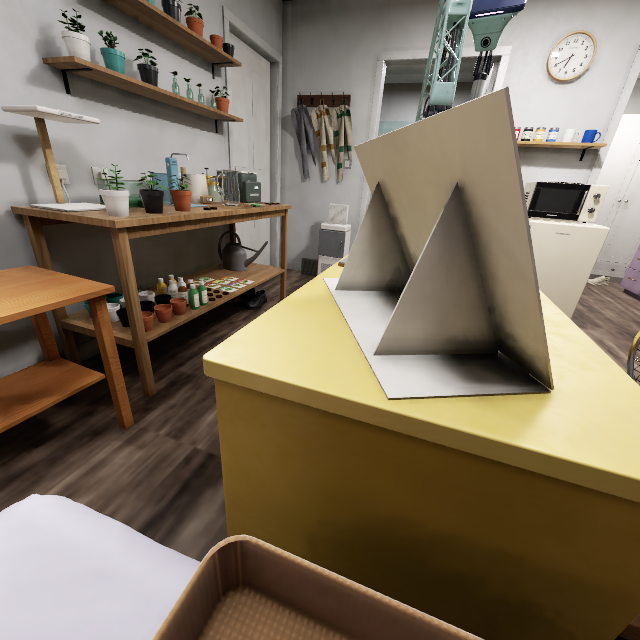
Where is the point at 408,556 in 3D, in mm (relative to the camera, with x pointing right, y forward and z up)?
(108, 375, -288)

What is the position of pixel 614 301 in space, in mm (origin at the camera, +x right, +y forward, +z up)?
(3339, 3485, 210)

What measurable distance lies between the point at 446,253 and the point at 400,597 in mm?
450

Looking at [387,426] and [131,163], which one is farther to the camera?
[131,163]

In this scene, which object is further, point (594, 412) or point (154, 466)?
point (154, 466)

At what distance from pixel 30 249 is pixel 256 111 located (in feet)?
7.681

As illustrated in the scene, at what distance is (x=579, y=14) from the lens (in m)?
2.260

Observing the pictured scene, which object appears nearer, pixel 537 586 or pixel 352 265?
pixel 537 586

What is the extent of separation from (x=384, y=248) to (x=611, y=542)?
19.00 inches

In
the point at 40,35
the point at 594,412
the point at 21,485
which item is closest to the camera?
the point at 594,412

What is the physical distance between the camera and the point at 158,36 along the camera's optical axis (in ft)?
5.814

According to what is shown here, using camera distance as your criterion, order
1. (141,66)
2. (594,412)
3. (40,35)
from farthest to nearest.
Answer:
(141,66) → (40,35) → (594,412)

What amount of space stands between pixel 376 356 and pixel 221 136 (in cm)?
266.5

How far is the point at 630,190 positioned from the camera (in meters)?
3.910

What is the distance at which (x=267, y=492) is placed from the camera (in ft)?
1.386

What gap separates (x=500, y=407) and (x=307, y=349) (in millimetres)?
222

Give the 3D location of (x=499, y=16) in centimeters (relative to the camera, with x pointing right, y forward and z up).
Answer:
(71.1, 121.8, 120.3)

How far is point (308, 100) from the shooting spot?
3.045 meters

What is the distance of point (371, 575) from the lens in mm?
412

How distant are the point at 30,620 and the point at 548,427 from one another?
0.502 m

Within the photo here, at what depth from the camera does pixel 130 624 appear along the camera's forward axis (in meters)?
0.275

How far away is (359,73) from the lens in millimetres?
2839

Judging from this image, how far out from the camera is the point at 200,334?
2.095m
